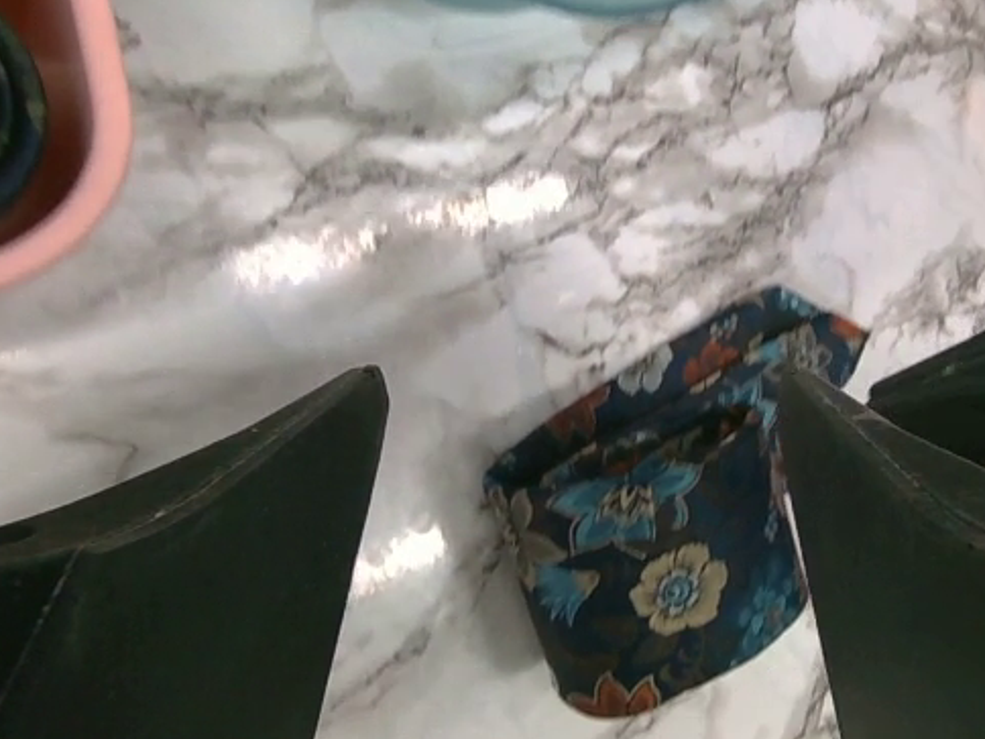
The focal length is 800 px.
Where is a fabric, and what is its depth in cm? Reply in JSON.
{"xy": [638, 505], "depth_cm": 21.0}
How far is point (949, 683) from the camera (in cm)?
7.4
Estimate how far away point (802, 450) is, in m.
0.130
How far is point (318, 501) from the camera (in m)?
0.116
